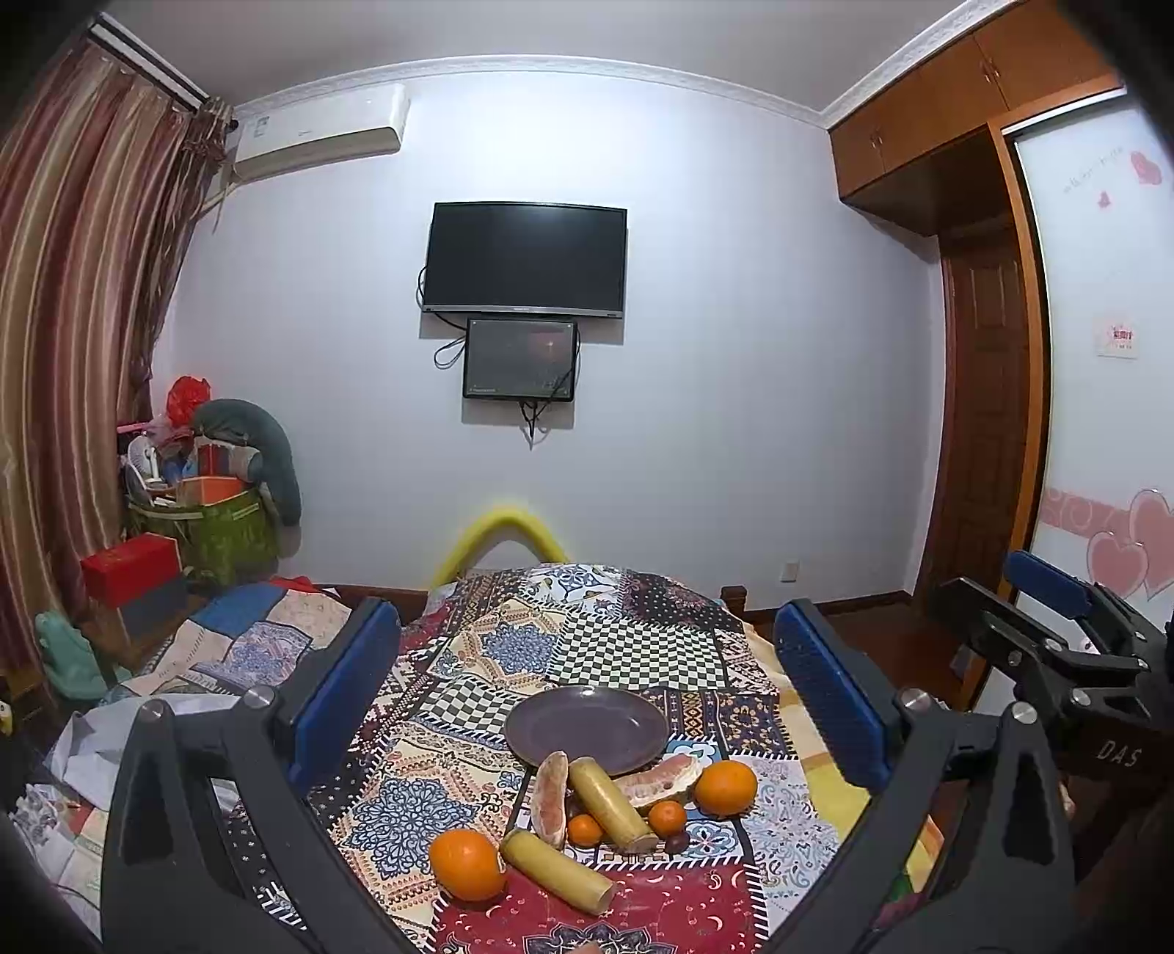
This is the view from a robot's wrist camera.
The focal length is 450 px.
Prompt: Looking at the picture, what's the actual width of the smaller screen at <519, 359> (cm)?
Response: 39.9 centimetres.

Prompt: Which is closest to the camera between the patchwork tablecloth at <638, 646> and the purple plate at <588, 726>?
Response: The purple plate.

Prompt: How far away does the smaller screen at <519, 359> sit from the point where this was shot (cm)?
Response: 153.3 centimetres.

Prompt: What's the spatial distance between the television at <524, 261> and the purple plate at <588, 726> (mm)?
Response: 1470 millimetres.

